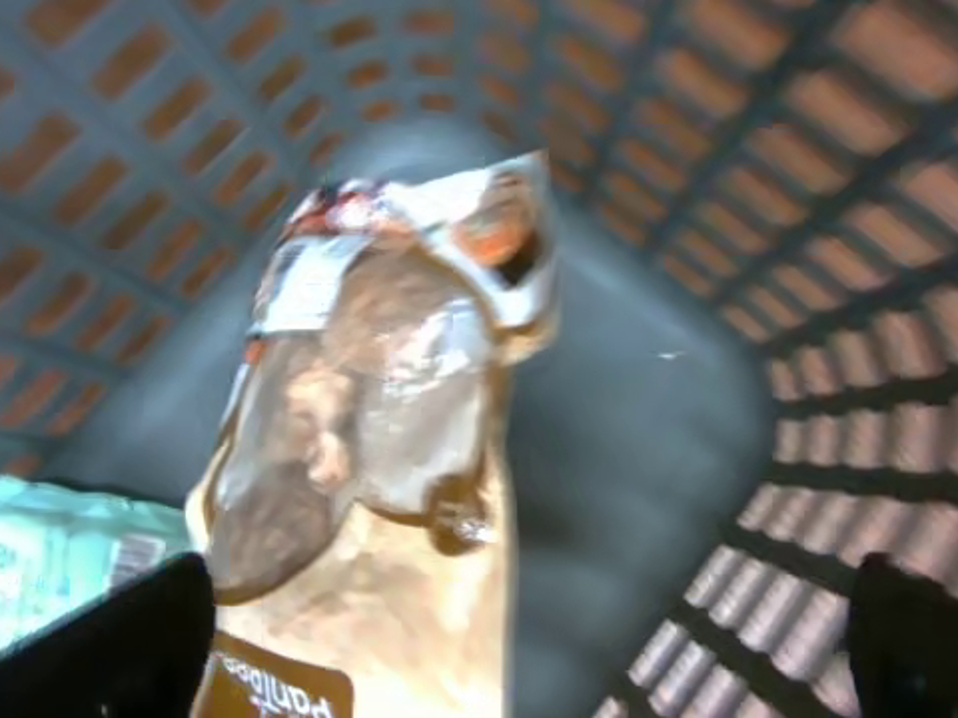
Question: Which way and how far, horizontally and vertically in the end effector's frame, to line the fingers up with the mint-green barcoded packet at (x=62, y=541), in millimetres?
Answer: Go 176mm left and 99mm down.

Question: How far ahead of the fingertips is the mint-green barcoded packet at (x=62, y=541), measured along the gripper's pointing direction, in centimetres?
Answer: 12.0cm forward.

